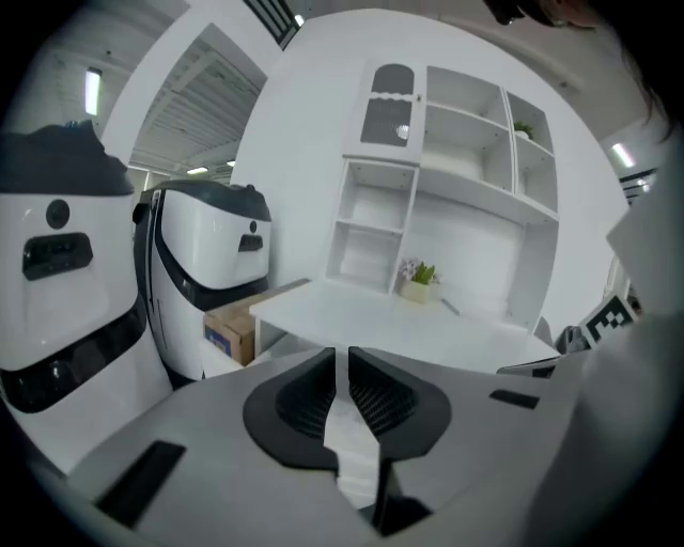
### Is the gap between the camera and point (x=430, y=265) smaller than 200cm? (yes/no)
Yes

### Report the depth value at point (x=368, y=306). Answer in centimeters. Leave out the unit.
46.8

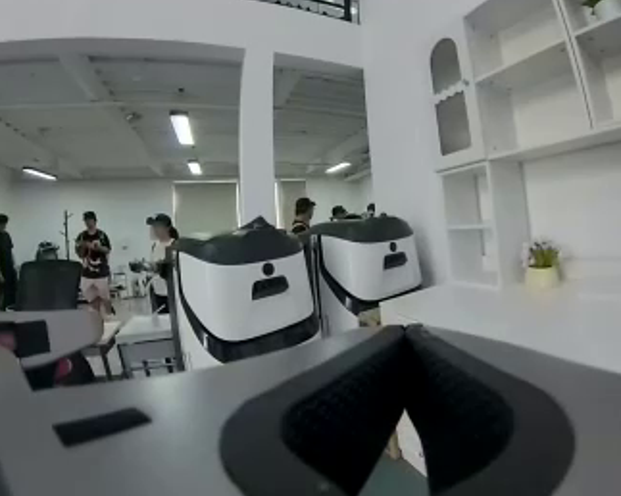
### Is the gap between the camera and point (x=310, y=295) smaller than 260cm? (yes/no)
Yes

### Report the depth value at point (x=168, y=187). Answer in centimeters. Leave out the unit.
624.3

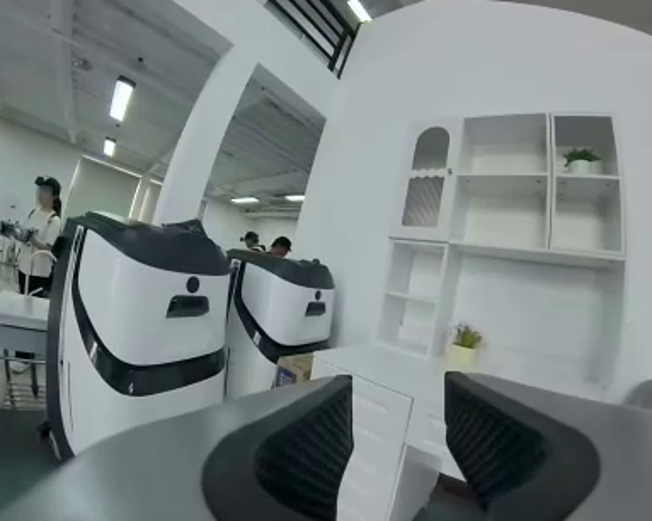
### Is the gap between the camera and point (x=475, y=152) smaller than 60cm? (yes/no)
No

### Report the depth value at point (x=257, y=189). Answer in centimeters. Leave out the unit.
541.5

